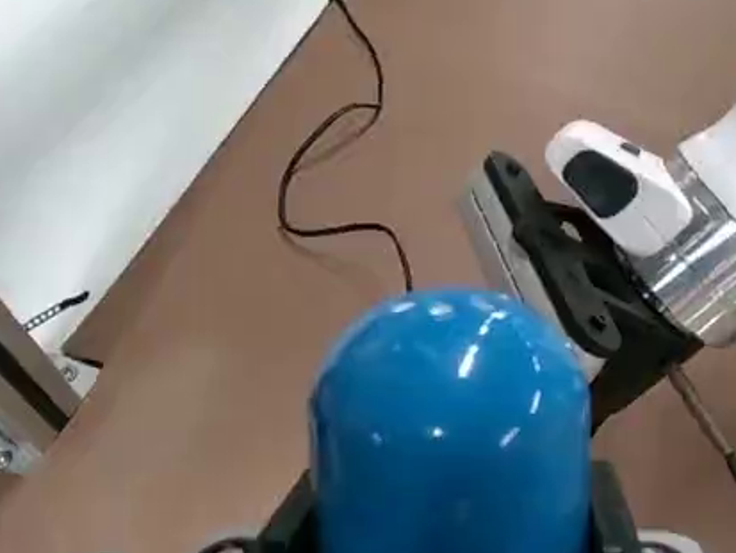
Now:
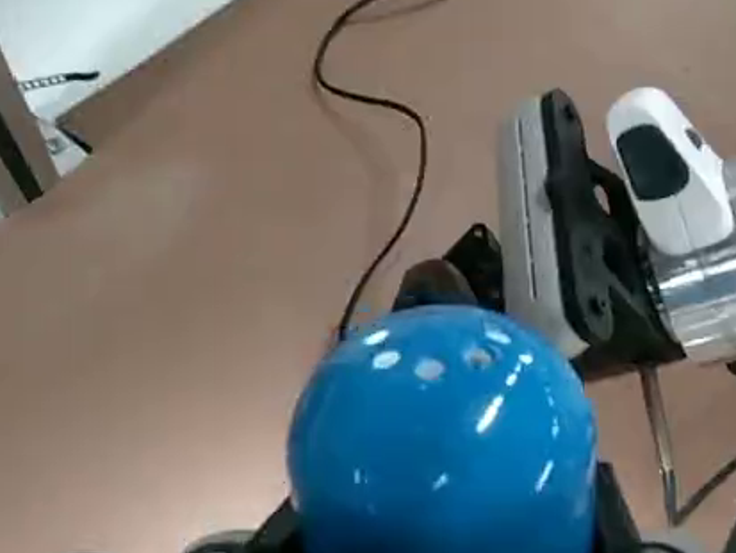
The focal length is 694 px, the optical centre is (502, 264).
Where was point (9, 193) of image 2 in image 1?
[40, 430]
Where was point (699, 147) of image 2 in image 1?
[638, 154]
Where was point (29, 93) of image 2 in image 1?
[33, 332]
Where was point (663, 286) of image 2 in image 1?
[656, 288]
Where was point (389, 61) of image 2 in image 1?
[344, 190]
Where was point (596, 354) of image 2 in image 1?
[616, 366]
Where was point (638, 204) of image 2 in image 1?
[604, 223]
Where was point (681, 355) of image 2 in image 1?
[699, 345]
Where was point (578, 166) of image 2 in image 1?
[537, 210]
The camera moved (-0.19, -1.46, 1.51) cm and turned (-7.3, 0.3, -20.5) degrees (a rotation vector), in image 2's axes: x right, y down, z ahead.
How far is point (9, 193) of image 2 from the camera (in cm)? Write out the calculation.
Match in image 1: (40, 430)
Lens distortion: small
Corrected for the turn = (40, 430) rotated by (7.3, -0.3, 20.5) degrees = (25, 170)
Parallax in y = 170 - 193 = -23 px
Pixels from centre = 170 - 264 = -94 px
Depth = (focal length * move down - pixels from centre * move ahead) / parallax = (694 * (-1.46) - (-94) * 1.51) / (-23) = (-1013.24 - (-141.94)) / (-23) = -871.3 / (-23) = 37.9 cm
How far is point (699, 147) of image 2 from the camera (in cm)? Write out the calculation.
Match in image 1: (638, 154)
Lens distortion: small
Corrected for the turn = (638, 154) rotated by (7.3, -0.3, 20.5) degrees = (684, 119)
Parallax in y = 119 - 147 = -28 px
Pixels from centre = 119 - 264 = -145 px
Depth = (focal length * move down - pixels from centre * move ahead) / parallax = (694 * (-1.46) - (-145) * 1.51) / (-28) = (-1013.24 - (-218.95)) / (-28) = -794.29 / (-28) = 28.4 cm
